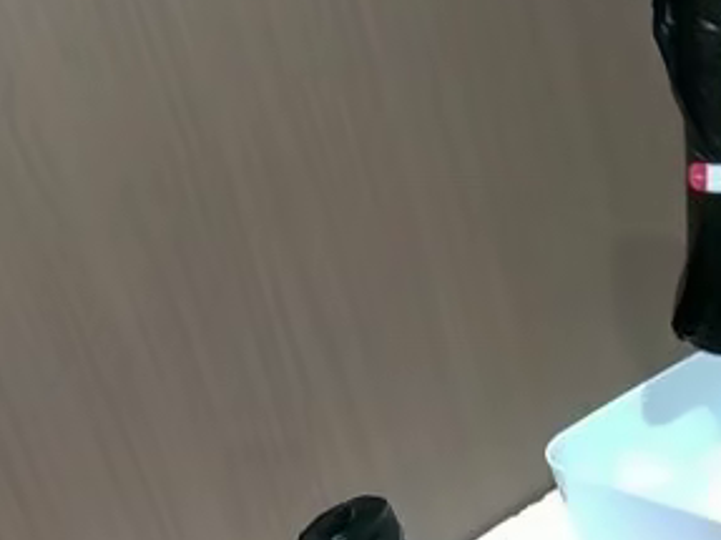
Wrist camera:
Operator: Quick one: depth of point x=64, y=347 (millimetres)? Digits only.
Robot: 523
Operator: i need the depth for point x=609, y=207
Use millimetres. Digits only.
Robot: 732
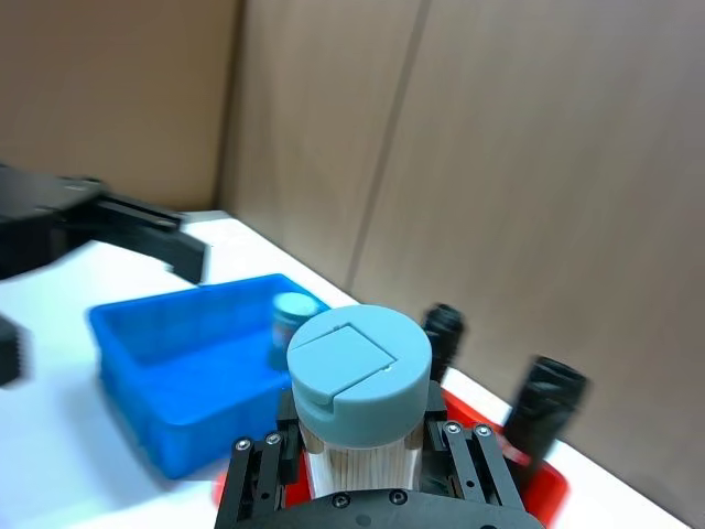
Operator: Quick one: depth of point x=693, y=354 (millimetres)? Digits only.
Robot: 420
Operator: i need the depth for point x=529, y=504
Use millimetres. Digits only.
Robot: 362
